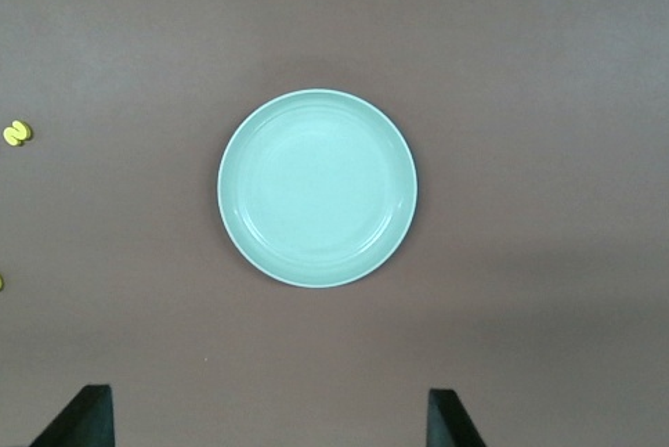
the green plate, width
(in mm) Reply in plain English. Looks like 199 mm.
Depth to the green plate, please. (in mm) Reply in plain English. Close to 552 mm.
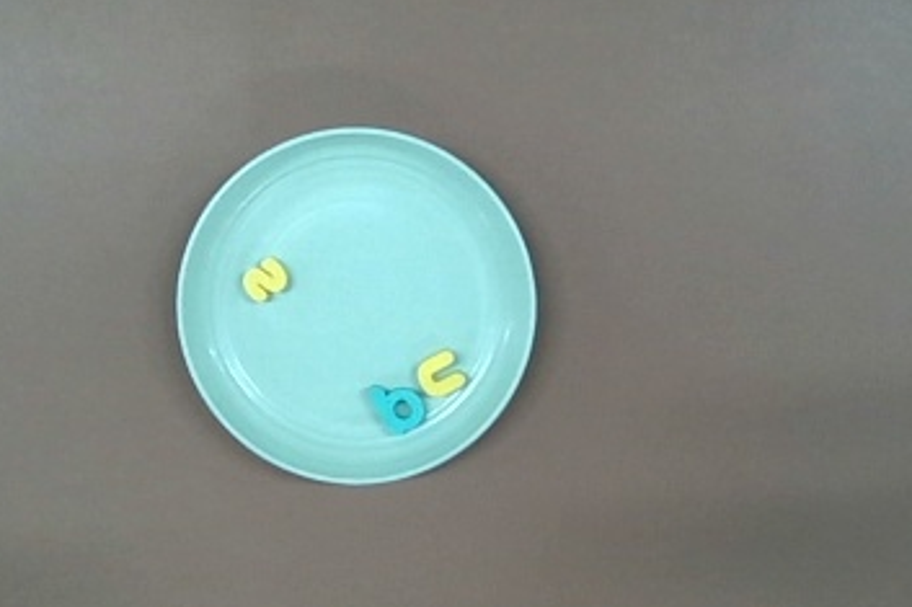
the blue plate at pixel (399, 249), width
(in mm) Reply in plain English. Looks like 199 mm.
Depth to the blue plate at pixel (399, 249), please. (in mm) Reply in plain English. Close to 568 mm.
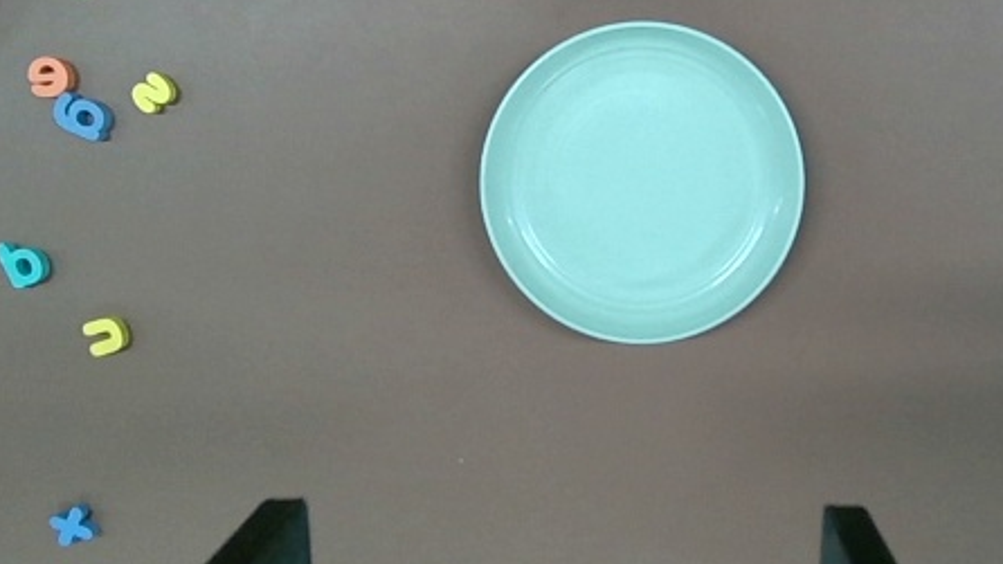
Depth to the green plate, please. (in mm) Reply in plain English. Close to 552 mm.
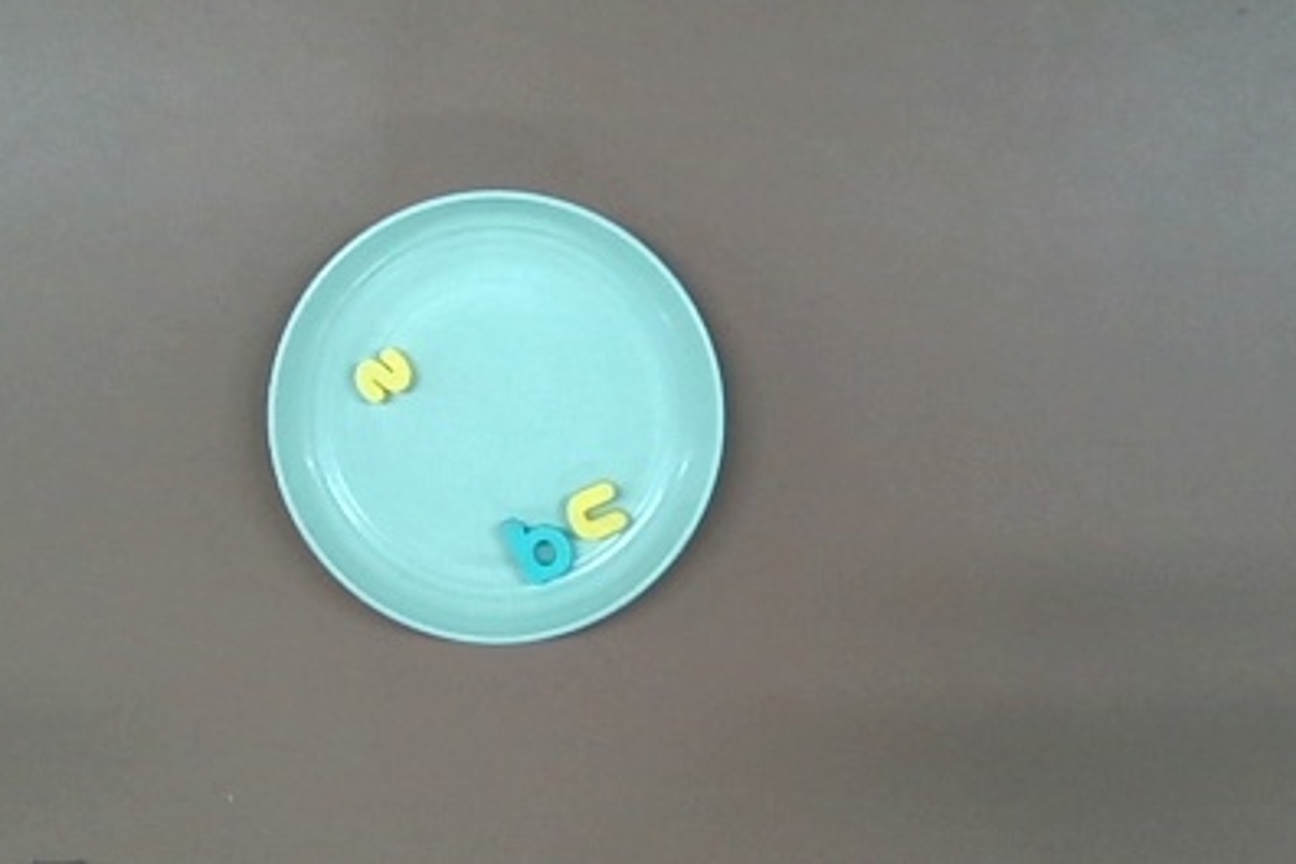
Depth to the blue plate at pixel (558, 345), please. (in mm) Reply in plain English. Close to 568 mm.
